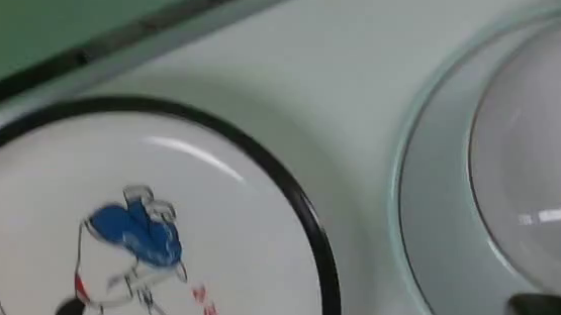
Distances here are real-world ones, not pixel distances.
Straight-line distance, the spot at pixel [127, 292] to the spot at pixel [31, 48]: 11.8 centimeters.
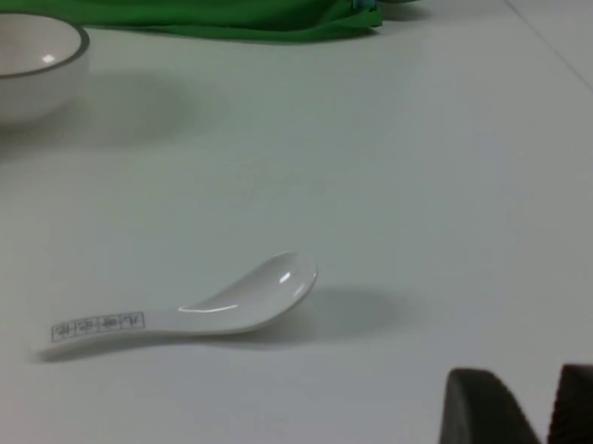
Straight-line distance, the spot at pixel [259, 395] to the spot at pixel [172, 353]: 4.7 centimeters.
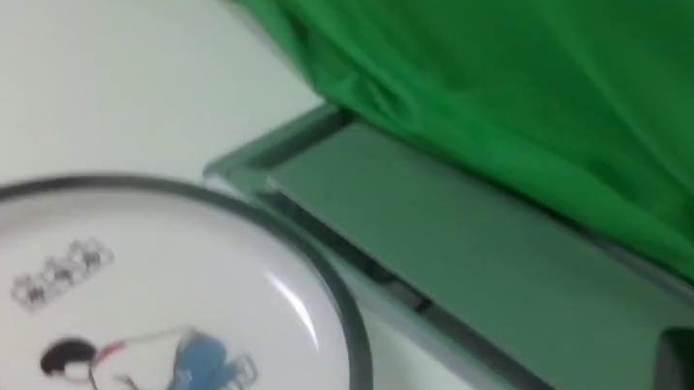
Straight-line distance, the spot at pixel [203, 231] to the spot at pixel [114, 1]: 20.2 centimeters.
